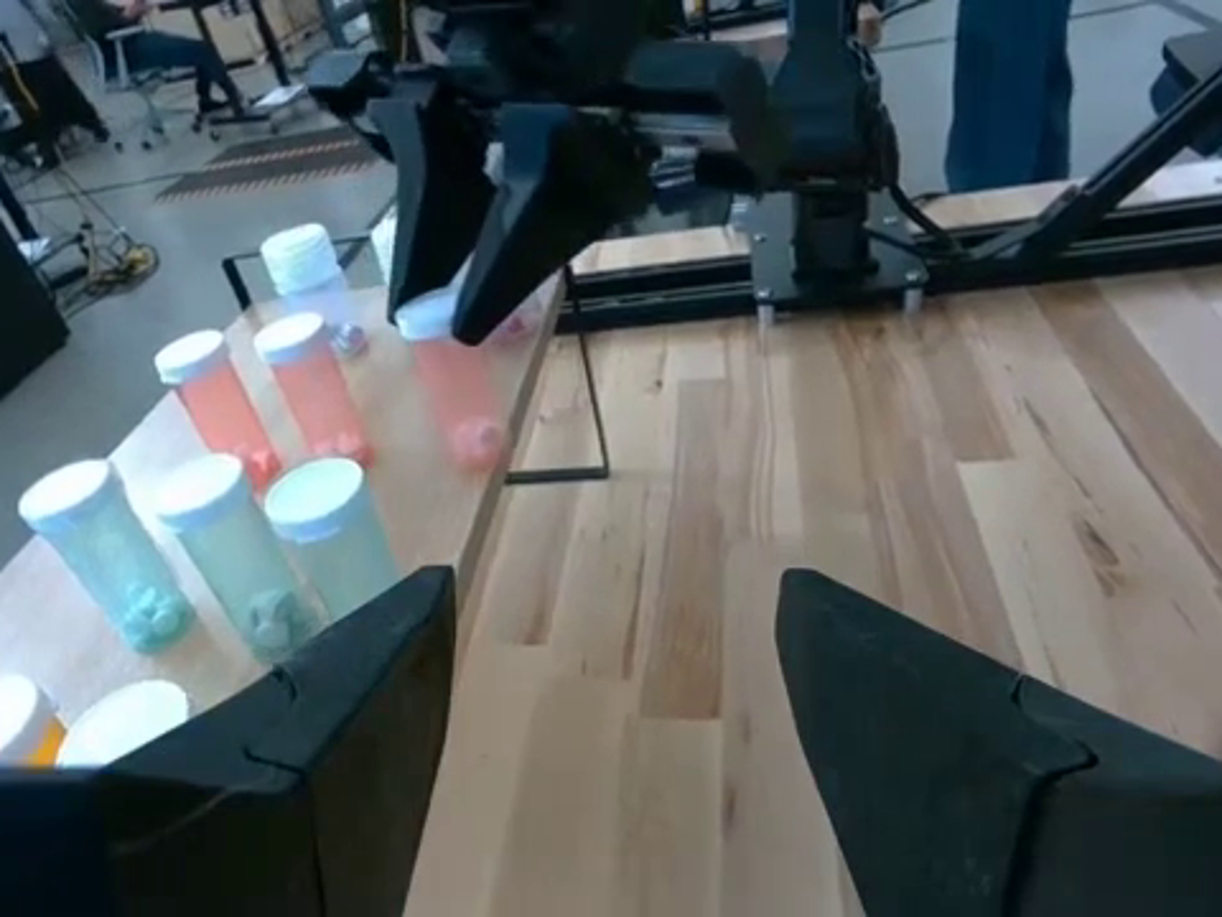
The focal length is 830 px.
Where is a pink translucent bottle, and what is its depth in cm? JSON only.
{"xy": [192, 360], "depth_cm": 30.8}
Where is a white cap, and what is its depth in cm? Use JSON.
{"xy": [141, 711], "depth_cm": 16.7}
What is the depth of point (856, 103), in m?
0.56
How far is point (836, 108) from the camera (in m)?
0.57
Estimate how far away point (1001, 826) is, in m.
0.06
